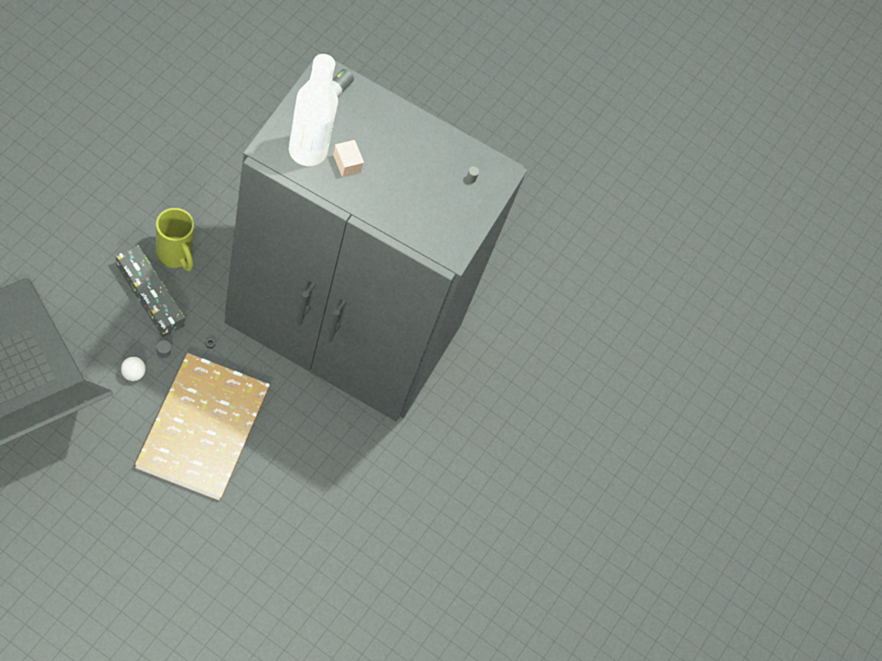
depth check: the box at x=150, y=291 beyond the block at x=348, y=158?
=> Yes
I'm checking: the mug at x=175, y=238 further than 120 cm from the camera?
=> Yes
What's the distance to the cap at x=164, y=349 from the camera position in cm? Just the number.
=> 285
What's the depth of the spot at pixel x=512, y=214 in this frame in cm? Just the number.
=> 313
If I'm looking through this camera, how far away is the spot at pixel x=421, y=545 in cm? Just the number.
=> 279
